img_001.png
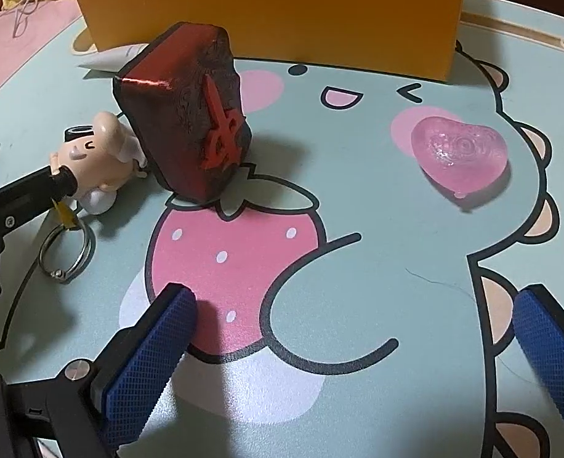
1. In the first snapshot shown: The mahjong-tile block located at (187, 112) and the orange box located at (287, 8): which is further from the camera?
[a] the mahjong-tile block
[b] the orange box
[b]
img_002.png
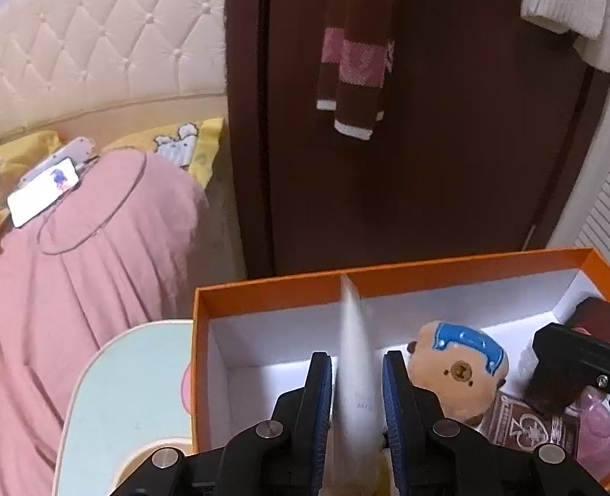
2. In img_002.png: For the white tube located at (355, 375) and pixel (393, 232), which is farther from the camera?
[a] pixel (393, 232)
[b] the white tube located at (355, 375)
[a]
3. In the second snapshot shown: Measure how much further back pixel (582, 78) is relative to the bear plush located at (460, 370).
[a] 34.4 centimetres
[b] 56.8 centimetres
[a]
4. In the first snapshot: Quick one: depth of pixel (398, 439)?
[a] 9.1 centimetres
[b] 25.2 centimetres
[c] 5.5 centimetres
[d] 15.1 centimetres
[a]
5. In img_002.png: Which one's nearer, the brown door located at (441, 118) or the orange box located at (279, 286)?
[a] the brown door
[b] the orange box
[b]
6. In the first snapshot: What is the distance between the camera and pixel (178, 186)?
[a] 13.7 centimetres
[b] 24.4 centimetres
[a]
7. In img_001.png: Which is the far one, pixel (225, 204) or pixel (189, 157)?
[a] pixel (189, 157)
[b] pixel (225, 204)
[b]
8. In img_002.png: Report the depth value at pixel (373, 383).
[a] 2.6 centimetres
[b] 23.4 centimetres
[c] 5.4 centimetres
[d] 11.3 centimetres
[d]
